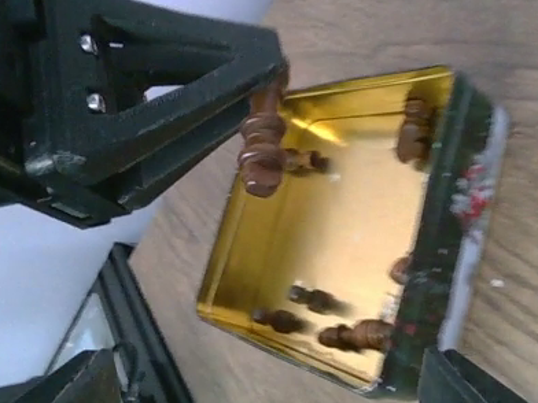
<question>Could you tell me the side and height adjustment to line the gripper up with the dark brown chessman at (260, 161) (millimetres)? Answer in a sentence.</question>
<answer>The in-plane displacement between the gripper axis and the dark brown chessman at (260, 161) amounts to 3 millimetres left and 8 millimetres up.</answer>
<question>Along the approach axis only, how far from the fingertips to the dark brown chessman at (260, 161) (millimetres)? Answer in a sentence.</question>
<answer>The approach-axis offset between the TCP and the dark brown chessman at (260, 161) is 86 millimetres.</answer>
